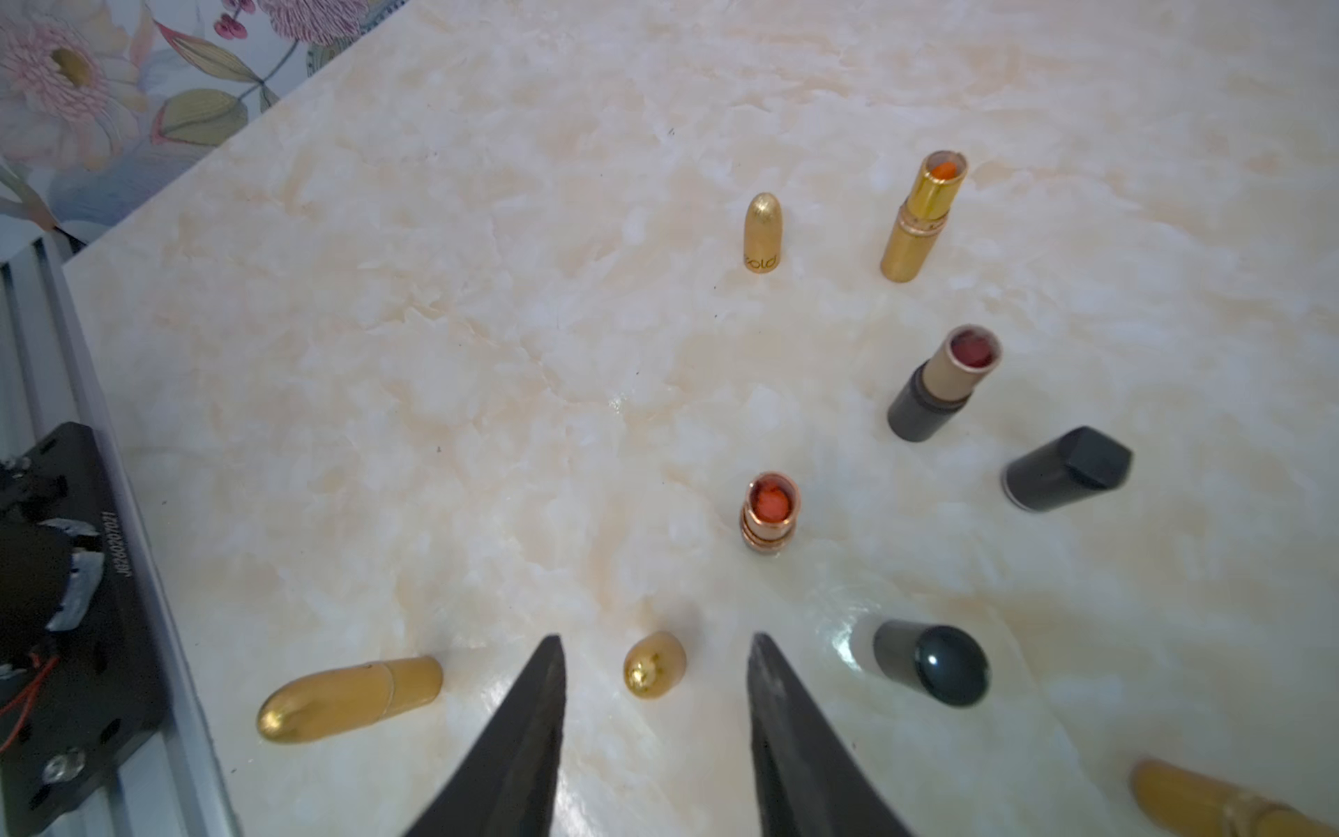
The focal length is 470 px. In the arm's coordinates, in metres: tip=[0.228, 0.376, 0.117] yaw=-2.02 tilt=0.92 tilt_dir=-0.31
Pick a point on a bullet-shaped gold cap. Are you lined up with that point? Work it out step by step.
Bullet-shaped gold cap: pixel (332, 702)
Going straight down, the gripper lands at: (700, 654)
Gap right in the image ≈ -0.111 m
Gap up in the image ≈ -0.014 m
Image right, in the arm's axes = (cos(yaw), sin(yaw)) = (cos(-2.02), sin(-2.02)) = (-0.434, -0.901)
Image up, in the arm's axes = (-sin(yaw), cos(yaw)) = (0.901, -0.434)
Move = gap right * image right + gap up * image up = -0.111 * (-0.434, -0.901) + (-0.014) * (0.901, -0.434) = (0.036, 0.106) m
New position = tip + move = (0.228, 0.376) + (0.036, 0.106) = (0.264, 0.482) m
Distance to move = sqrt(0.036^2 + 0.106^2) = 0.112 m
Lined up (within 0.02 m)? 0.112 >= 0.02, so no
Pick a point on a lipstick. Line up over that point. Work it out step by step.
Lipstick: pixel (923, 216)
Going straight down, the gripper lands at: (700, 654)
Gap right in the image ≈ 0.102 m
Gap up in the image ≈ 0.153 m
Image right, in the arm's axes = (cos(yaw), sin(yaw)) = (cos(-2.02), sin(-2.02)) = (-0.434, -0.901)
Image up, in the arm's axes = (-sin(yaw), cos(yaw)) = (0.901, -0.434)
Move = gap right * image right + gap up * image up = 0.102 * (-0.434, -0.901) + 0.153 * (0.901, -0.434) = (0.094, -0.158) m
New position = tip + move = (0.228, 0.376) + (0.094, -0.158) = (0.322, 0.218) m
Distance to move = sqrt(0.094^2 + (-0.158)^2) = 0.184 m
Lined up before moving (within 0.02 m)? 0.184 >= 0.02, so no
